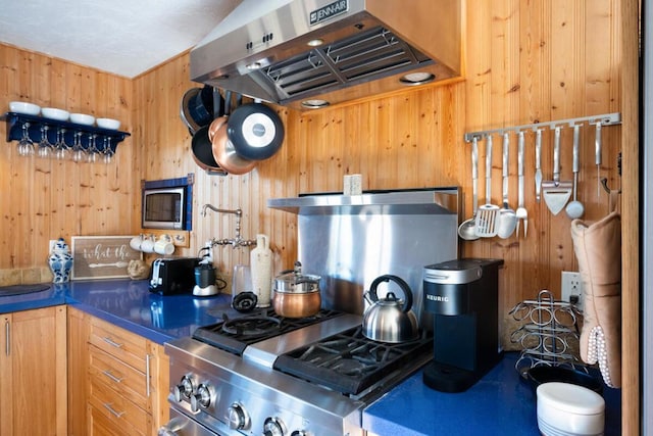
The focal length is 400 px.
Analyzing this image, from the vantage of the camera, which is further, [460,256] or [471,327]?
[460,256]

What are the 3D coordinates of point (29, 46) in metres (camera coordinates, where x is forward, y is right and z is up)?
(2.56, -1.92, 1.11)

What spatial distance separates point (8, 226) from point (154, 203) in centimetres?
88

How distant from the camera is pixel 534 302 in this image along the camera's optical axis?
1183 millimetres

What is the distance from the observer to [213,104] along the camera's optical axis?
2.23 meters

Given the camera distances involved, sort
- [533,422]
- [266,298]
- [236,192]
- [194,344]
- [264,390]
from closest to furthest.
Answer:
[533,422] → [264,390] → [194,344] → [266,298] → [236,192]

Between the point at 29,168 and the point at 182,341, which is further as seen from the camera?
the point at 29,168

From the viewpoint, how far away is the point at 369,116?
169 centimetres

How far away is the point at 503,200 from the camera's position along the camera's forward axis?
132cm

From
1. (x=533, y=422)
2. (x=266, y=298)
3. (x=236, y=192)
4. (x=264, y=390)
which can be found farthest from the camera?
(x=236, y=192)

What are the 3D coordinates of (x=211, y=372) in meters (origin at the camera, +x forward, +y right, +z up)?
(1.25, -0.36, -0.49)

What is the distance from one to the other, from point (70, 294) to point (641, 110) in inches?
102

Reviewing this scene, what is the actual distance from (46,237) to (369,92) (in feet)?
8.11

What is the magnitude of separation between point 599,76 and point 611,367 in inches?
33.9

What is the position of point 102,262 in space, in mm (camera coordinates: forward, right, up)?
(2814, -1596, -320)

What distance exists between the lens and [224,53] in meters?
1.36

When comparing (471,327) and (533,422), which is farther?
(471,327)

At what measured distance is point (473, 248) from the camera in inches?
55.1

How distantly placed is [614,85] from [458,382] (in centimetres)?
94

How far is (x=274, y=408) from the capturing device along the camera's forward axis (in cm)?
106

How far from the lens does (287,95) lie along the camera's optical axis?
68.1 inches

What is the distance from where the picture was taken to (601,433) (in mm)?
775

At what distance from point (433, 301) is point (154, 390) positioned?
119cm
